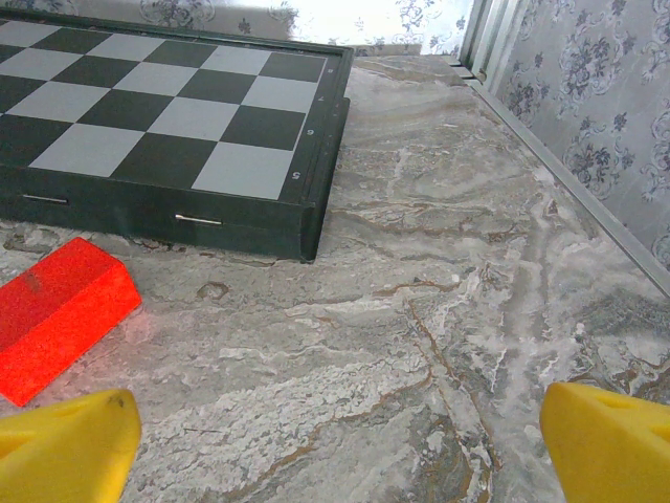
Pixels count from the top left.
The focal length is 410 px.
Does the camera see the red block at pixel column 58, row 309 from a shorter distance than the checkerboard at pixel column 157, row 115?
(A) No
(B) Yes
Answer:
B
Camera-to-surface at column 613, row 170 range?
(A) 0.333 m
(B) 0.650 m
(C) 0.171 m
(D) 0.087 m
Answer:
A
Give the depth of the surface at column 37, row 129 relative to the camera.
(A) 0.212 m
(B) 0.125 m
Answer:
A
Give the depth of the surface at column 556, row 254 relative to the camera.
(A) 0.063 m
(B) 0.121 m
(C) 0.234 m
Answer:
C
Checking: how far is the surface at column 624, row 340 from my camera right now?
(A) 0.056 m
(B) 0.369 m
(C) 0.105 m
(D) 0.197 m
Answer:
D
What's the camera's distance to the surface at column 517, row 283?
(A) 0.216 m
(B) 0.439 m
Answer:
A
